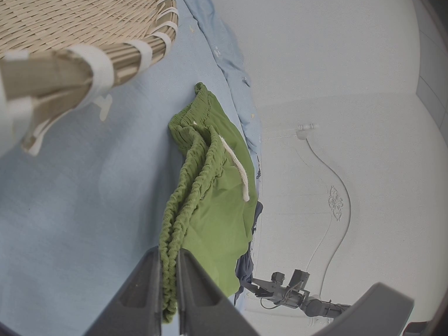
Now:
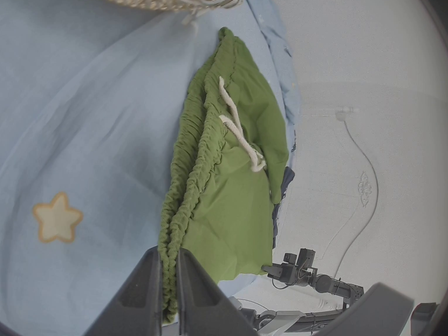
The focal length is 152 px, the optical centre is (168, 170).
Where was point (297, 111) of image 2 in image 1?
[259, 140]
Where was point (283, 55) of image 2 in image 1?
[241, 87]
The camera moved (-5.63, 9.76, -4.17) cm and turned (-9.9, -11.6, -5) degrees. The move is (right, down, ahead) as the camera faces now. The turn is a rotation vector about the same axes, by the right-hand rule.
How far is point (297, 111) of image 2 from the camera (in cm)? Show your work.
Same point in image 1: (259, 140)
Lens distortion: too large to triangulate
Depth ≈ 69.2 cm
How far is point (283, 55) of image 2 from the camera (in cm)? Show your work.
Same point in image 1: (241, 87)
Lens distortion: too large to triangulate
Depth ≈ 46.3 cm
